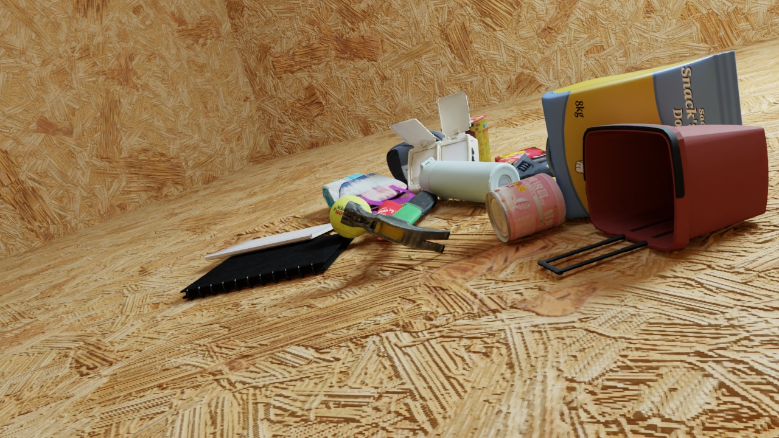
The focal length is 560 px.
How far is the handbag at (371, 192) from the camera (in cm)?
103.0
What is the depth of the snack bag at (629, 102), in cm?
65.9
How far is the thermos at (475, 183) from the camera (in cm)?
92.9
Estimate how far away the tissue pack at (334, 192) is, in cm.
117.2
